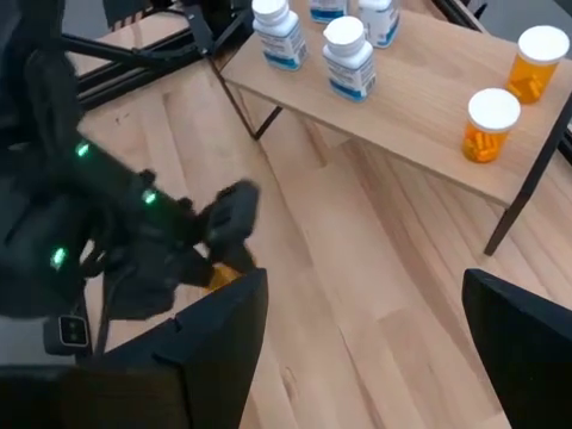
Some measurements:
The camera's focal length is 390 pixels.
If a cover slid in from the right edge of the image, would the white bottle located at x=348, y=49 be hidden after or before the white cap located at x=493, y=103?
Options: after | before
after
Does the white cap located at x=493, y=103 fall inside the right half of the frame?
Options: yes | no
yes
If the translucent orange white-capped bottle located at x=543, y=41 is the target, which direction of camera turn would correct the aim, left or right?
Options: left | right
right
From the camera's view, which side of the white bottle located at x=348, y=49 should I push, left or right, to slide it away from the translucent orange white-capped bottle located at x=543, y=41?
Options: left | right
right
